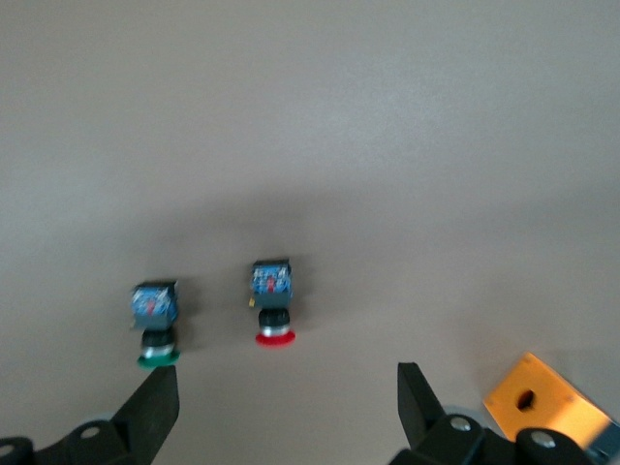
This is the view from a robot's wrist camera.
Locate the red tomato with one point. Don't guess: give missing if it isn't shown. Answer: missing
